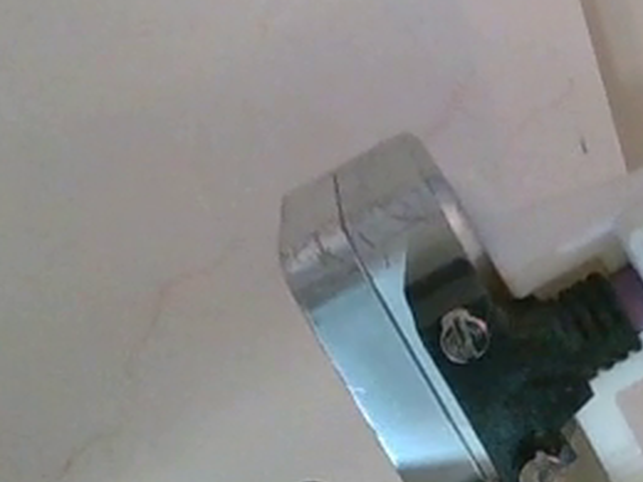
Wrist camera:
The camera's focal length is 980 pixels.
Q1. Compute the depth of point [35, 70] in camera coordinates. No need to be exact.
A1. 29 cm

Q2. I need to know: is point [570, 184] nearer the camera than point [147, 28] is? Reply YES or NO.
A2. NO

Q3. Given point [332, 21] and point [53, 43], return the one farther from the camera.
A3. point [332, 21]

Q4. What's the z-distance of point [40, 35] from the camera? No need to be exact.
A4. 29 cm

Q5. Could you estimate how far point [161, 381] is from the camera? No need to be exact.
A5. 30 cm

